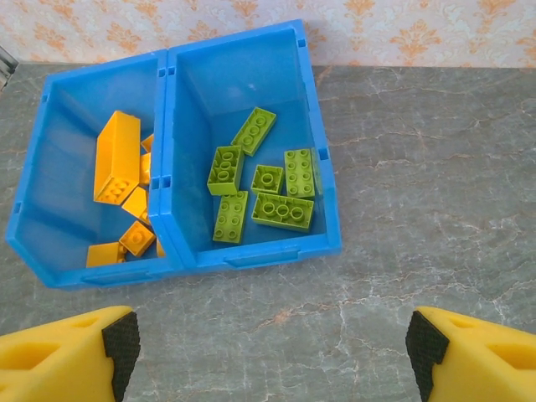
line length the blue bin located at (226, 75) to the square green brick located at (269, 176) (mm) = 133
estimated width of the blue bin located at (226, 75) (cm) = 16
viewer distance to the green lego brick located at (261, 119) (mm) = 427
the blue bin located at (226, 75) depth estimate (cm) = 39
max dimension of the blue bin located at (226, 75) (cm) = 25
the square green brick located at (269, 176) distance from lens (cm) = 38
